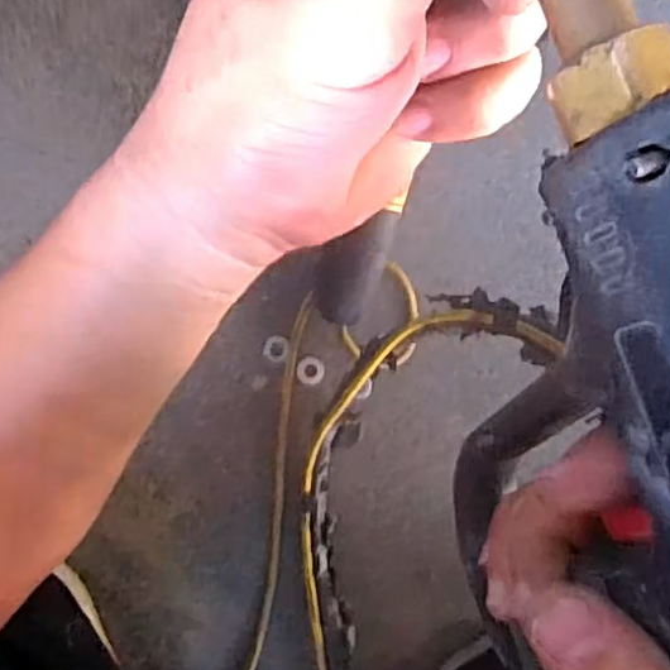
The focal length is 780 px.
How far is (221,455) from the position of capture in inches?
27.65

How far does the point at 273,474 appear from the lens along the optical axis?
0.700 meters

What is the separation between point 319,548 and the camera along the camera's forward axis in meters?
0.693

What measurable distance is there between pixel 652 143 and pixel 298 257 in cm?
54.6

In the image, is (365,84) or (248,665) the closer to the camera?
(365,84)

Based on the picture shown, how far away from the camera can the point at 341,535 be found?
0.711 m

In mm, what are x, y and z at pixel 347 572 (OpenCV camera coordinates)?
(11, 220, 712)

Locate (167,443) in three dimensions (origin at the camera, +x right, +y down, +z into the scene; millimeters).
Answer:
(-151, 97, 689)

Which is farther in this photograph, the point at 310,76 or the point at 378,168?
the point at 378,168

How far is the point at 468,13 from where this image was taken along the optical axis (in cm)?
20.0

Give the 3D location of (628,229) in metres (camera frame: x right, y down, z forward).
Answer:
(0.058, -0.021, 0.156)

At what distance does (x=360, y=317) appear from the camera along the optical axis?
65.9cm

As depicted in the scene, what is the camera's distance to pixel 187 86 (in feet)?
0.632

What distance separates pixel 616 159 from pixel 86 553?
2.072 feet

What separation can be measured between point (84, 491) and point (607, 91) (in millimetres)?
216

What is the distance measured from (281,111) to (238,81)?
0.012 metres

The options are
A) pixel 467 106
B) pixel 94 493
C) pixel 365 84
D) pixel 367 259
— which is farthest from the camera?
pixel 367 259

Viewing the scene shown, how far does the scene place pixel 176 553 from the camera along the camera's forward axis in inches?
27.23

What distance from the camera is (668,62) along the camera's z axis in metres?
0.159

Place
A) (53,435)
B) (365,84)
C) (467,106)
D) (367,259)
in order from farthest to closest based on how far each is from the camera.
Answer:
(367,259), (53,435), (467,106), (365,84)

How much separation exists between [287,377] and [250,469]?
0.092 m

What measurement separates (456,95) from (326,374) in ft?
1.658

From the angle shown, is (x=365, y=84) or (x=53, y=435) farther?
(x=53, y=435)
